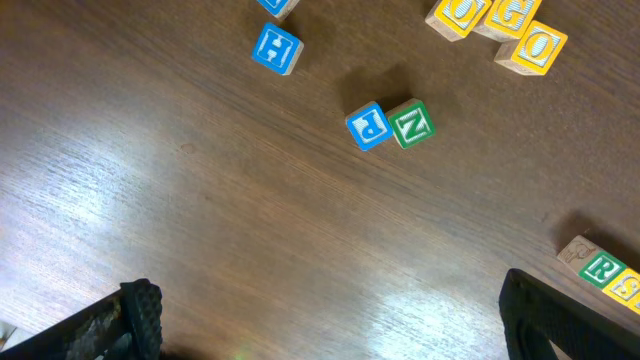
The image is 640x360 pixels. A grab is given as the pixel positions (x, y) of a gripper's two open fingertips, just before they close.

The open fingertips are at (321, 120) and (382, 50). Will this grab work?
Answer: No

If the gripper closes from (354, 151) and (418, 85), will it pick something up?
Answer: Yes

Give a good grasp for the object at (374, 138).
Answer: [[386, 86], [387, 155]]

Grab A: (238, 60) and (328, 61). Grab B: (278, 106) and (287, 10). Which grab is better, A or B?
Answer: A

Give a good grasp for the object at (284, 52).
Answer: [[253, 35], [309, 67]]

